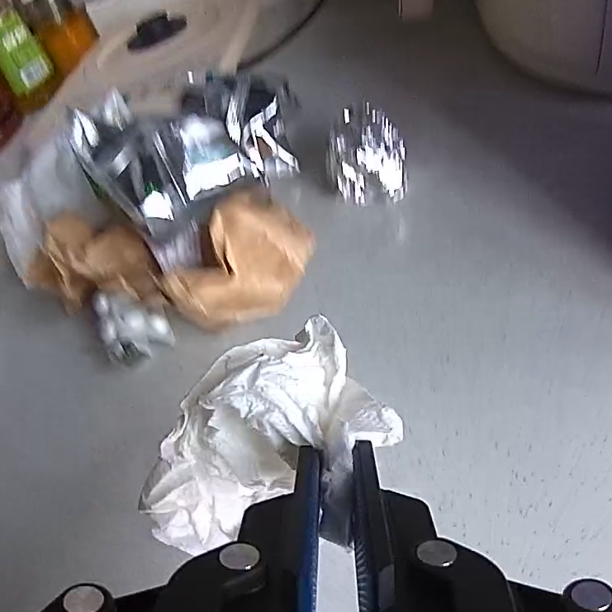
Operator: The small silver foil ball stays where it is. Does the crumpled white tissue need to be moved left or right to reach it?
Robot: right
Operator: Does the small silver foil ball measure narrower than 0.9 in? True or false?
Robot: false
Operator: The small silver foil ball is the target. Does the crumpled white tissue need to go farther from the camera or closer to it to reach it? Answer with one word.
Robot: farther
